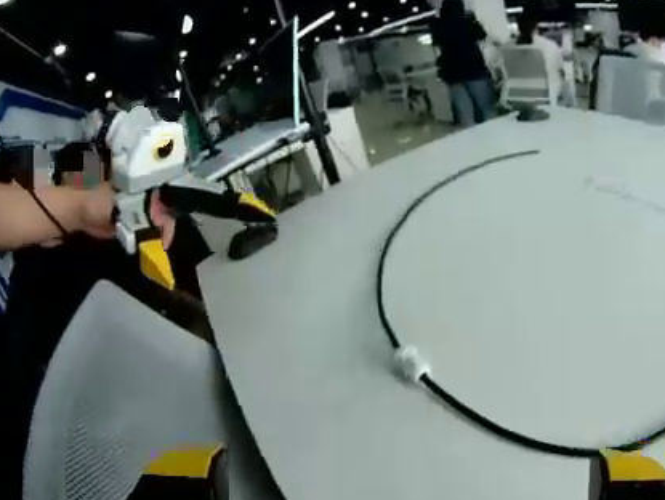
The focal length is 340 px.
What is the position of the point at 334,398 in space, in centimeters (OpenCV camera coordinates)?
(-0.2, 12.4, 26.7)

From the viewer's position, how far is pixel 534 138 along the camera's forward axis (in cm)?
66.5

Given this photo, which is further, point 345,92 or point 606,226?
point 345,92

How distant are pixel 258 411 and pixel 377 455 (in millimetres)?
125

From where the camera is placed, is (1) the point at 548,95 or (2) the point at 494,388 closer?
(2) the point at 494,388

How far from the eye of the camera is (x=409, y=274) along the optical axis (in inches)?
14.79

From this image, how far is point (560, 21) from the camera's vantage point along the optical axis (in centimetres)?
229.9

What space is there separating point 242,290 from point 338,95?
5136mm

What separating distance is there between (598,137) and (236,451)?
90.5 centimetres

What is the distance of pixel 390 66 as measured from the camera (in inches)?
183.27

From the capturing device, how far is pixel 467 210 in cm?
46.0

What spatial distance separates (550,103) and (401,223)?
2504 mm

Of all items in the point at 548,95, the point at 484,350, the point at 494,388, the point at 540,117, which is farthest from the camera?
the point at 548,95

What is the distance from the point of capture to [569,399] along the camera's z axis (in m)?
0.179

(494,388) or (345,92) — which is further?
(345,92)

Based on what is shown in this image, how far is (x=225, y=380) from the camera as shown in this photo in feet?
1.193

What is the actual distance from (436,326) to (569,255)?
0.175 metres

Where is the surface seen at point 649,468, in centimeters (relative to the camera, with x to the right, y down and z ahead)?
(8.6, 6.0, 4.7)

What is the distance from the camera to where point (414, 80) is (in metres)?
4.009

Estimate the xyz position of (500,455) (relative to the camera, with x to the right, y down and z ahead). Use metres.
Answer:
(0.106, 0.134, 0.171)

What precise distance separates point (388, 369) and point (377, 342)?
3.6 centimetres

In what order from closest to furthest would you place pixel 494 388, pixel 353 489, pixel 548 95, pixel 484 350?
pixel 353 489 → pixel 494 388 → pixel 484 350 → pixel 548 95

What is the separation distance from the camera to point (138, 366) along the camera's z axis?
299 millimetres
